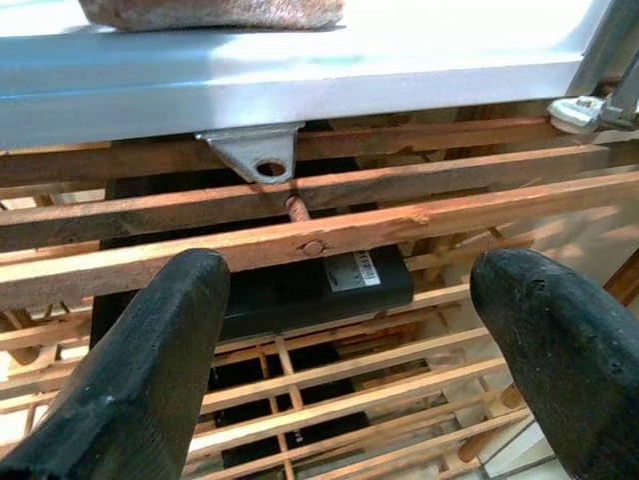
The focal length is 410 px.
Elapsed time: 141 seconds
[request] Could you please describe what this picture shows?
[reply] Two dark gripper fingers reach towards a rack of wooden slats, with a silvery metal edge above it and black objects visible behind and between the slats.
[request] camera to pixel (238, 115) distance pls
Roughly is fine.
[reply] Around 18 cm
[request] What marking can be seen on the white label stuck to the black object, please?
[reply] A barcode
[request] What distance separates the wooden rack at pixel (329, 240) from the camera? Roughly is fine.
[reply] Around 16 cm
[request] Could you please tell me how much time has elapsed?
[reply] The elapsed time is 141 seconds.
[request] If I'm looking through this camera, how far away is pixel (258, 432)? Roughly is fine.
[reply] Around 28 cm
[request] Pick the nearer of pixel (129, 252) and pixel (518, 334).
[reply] Pixel (518, 334)
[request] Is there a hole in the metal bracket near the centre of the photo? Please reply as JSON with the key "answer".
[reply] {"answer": "yes"}
